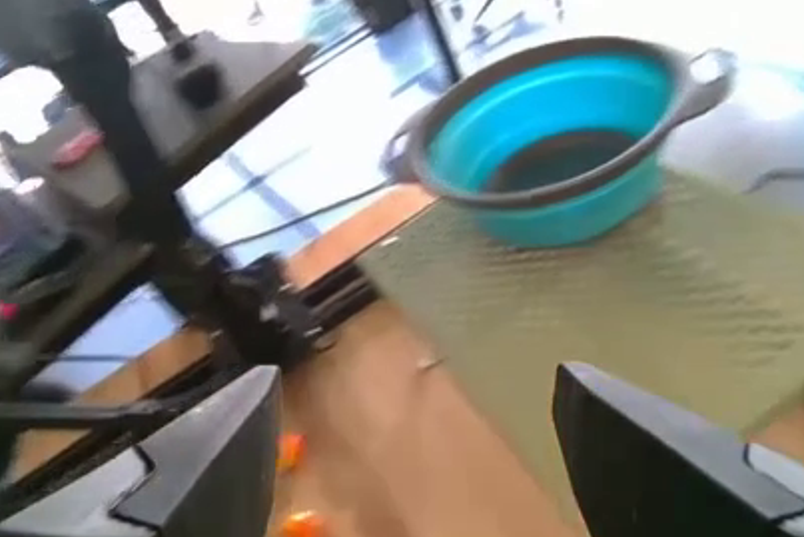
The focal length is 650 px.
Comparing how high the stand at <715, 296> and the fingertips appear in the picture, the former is higher.
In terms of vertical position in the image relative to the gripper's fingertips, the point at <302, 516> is further down.
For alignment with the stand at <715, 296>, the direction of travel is right.
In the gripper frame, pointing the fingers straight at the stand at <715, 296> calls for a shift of 0.199 m to the right and 0.093 m down.
